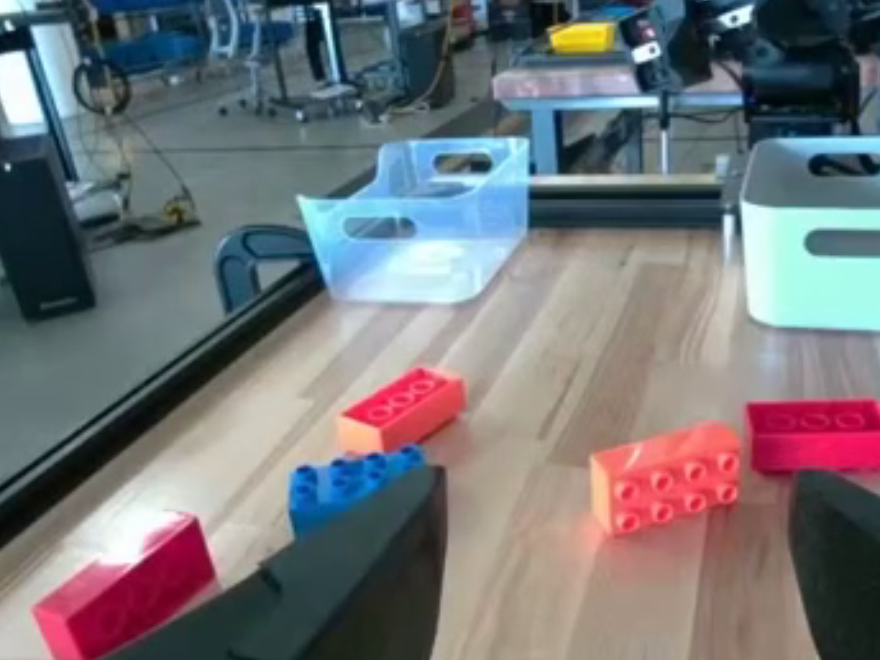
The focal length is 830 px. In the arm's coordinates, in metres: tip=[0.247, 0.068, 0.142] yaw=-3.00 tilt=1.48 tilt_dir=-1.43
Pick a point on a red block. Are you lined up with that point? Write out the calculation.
Red block: pixel (124, 597)
Spot straight below the gripper: below the picture
Offset right in the picture ≈ -0.186 m
Offset up in the picture ≈ 0.155 m
Picture right, in the arm's axes = (cos(yaw), sin(yaw)) = (cos(-3.00), sin(-3.00)) = (-0.990, -0.141)
Picture up, in the arm's axes = (-sin(yaw), cos(yaw)) = (0.141, -0.990)
Move = offset right × picture right + offset up × picture up = -0.186 × (-0.990, -0.141) + 0.155 × (0.141, -0.990) = (0.206, -0.127) m
New position = tip + move = (0.247, 0.068) + (0.206, -0.127) = (0.453, -0.059) m
Length of the move = √(0.206² + (-0.127)²) = 0.242 m
Lined up (within 0.02 m)? 0.242 ≥ 0.02, so no
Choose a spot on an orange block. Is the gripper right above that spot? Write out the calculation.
Orange block: pixel (663, 477)
Spot straight below the gripper: below the picture
Offset right in the picture ≈ 0.024 m
Offset up in the picture ≈ 0.212 m
Picture right, in the arm's axes = (cos(yaw), sin(yaw)) = (cos(-3.00), sin(-3.00)) = (-0.990, -0.141)
Picture up, in the arm's axes = (-sin(yaw), cos(yaw)) = (0.141, -0.990)
Move = offset right × picture right + offset up × picture up = 0.024 × (-0.990, -0.141) + 0.212 × (0.141, -0.990) = (0.006, -0.213) m
New position = tip + move = (0.247, 0.068) + (0.006, -0.213) = (0.253, -0.145) m
Length of the move = √(0.006² + (-0.213)²) = 0.213 m
Lined up (within 0.02 m)? 0.213 ≥ 0.02, so no
